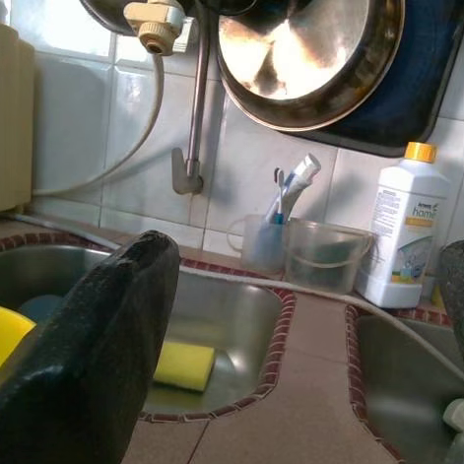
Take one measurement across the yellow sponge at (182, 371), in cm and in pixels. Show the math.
True size ≈ 6.2 cm
Edge pixels: (179, 386), (189, 345)
Size in pixels = √((189 − 179)² + (386 − 345)²) = 42 px
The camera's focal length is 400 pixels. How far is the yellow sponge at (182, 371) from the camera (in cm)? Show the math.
Depth = focal length × true size ÷ size in pixels = 400 × 6.2 ÷ 42 = 59.0 cm
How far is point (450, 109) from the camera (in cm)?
59.8
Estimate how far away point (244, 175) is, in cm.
65.4
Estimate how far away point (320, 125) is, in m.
0.568
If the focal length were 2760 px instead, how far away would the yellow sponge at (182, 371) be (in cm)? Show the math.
Depth = focal length × true size ÷ size in pixels = 2760 × 6.2 ÷ 42 = 407.4 cm
